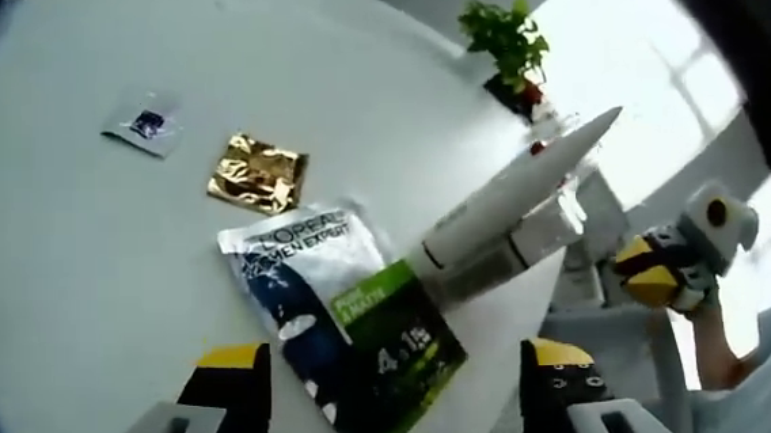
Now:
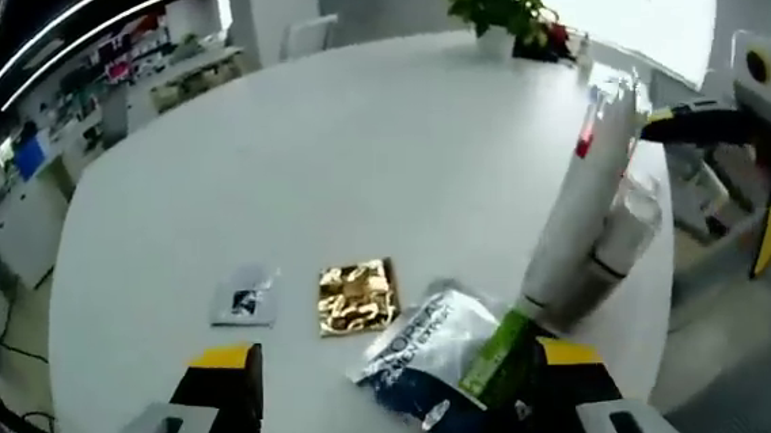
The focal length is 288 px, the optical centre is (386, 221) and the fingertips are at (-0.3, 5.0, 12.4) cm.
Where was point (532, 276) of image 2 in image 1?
[442, 229]
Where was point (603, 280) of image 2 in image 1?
[507, 263]
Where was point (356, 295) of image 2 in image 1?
[260, 171]
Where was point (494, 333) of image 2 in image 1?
[379, 271]
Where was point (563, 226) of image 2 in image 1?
[491, 199]
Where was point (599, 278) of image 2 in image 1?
[504, 260]
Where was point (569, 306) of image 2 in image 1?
[458, 279]
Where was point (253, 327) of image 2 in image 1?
[142, 152]
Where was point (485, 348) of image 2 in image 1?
[365, 281]
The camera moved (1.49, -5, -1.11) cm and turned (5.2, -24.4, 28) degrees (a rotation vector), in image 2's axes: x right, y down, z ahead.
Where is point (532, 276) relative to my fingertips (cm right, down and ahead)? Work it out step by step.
Match in image 1: (442, 229)
Lens distortion: too large to triangulate
Estimated depth ≈ 16.5 cm
Right of the camera ≈ 9.4 cm
Down from the camera ≈ 3.5 cm
Offset = (right, down, depth) - fingertips = (9.4, 3.5, 16.5) - (-0.3, 5.0, 12.4) = (9.7, -1.5, 4.1) cm
Between the fingers? no
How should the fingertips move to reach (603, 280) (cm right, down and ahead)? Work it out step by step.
Match in image 1: (507, 263)
Lens distortion: too large to triangulate
Estimated depth ≈ 13.2 cm
Right of the camera ≈ 12.8 cm
Down from the camera ≈ 3.4 cm
Offset = (right, down, depth) - fingertips = (12.8, 3.4, 13.2) - (-0.3, 5.0, 12.4) = (13.1, -1.6, 0.8) cm
Between the fingers? no
